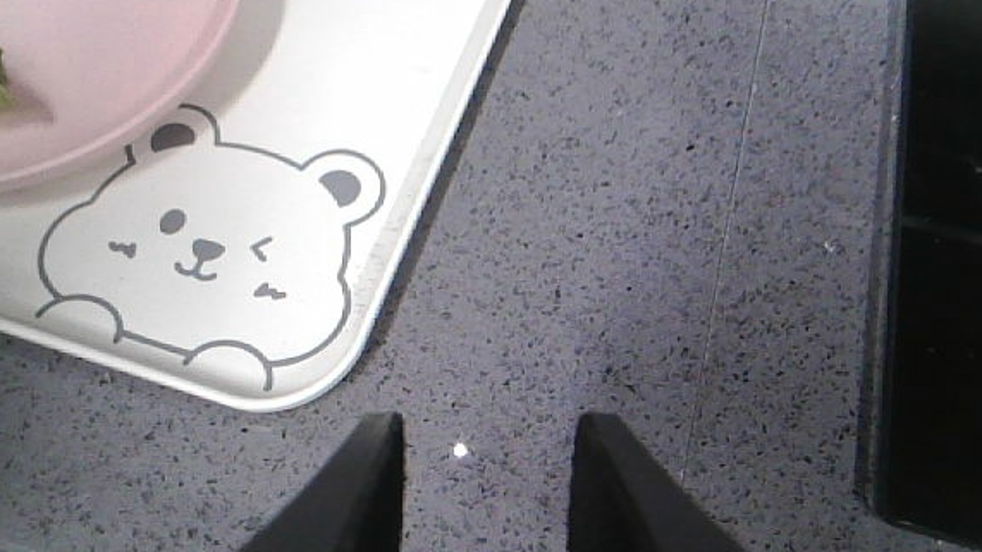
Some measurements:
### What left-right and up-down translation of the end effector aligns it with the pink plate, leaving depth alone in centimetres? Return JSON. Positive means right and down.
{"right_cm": -15.5, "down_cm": -4.1}

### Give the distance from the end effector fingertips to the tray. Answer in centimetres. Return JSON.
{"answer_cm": 20.6}

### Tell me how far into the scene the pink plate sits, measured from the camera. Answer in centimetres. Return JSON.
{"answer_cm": 35.5}

